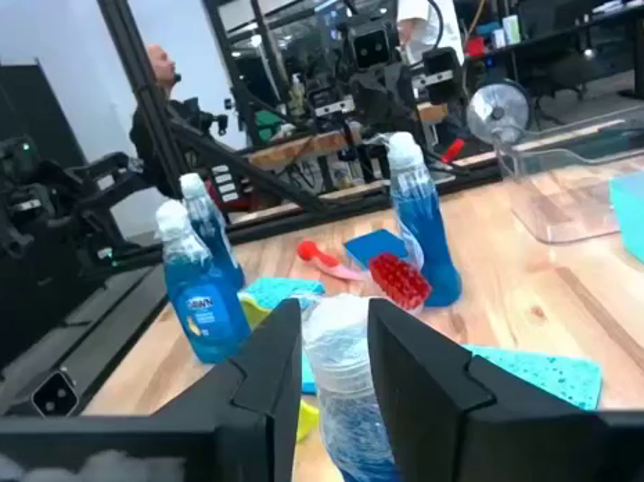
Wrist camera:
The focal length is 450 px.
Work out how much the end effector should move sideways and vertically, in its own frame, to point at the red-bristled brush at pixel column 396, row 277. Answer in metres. right by 0.078 m, down by 0.121 m
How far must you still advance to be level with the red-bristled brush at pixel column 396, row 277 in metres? about 0.288 m
